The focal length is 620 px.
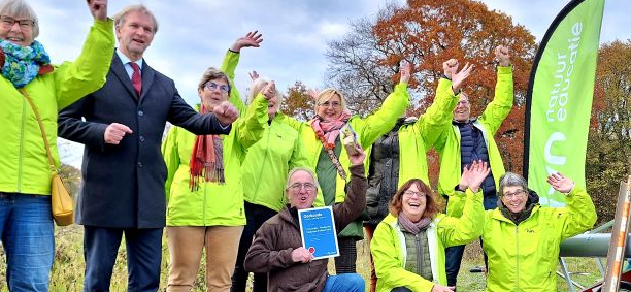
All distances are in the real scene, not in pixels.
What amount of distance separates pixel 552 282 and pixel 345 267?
5.12ft

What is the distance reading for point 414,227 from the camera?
4516 millimetres

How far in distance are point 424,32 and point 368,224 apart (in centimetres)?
2094

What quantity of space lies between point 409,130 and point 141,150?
2425 mm

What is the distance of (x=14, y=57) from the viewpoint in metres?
3.11

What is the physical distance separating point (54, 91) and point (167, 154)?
3.57ft

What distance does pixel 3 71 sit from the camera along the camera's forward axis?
3078 millimetres

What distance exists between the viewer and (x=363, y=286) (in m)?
4.39

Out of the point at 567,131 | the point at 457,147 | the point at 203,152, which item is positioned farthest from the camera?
the point at 567,131

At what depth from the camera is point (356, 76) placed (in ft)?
89.4

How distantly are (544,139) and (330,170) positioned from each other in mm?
3167

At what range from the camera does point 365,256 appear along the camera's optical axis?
458 inches

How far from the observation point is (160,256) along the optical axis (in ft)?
12.8

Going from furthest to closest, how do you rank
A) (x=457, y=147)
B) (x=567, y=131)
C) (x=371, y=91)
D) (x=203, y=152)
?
(x=371, y=91)
(x=567, y=131)
(x=457, y=147)
(x=203, y=152)

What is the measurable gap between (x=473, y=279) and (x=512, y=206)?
5.77 meters

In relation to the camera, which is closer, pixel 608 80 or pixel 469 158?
pixel 469 158

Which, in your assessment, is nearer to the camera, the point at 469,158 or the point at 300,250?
the point at 300,250

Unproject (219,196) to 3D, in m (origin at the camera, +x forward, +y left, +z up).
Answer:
(4.20, 0.64, -0.34)

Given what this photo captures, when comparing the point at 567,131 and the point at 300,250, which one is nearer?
the point at 300,250

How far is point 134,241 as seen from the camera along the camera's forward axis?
3.69 meters

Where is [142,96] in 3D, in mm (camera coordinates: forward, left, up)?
(3733, 1012, 289)

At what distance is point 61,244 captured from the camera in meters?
8.81

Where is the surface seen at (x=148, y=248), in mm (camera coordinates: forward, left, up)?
(3717, 980, -603)
